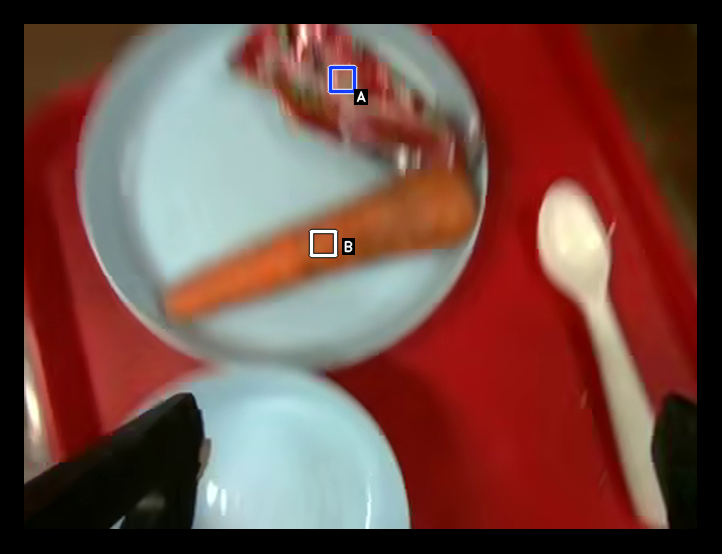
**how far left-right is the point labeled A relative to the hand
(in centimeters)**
left: 4.3

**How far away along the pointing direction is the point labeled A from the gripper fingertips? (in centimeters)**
19.5

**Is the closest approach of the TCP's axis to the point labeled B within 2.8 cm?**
No.

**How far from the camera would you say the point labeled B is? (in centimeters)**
22.7

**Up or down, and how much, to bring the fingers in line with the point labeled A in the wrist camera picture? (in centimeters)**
up: 2.3

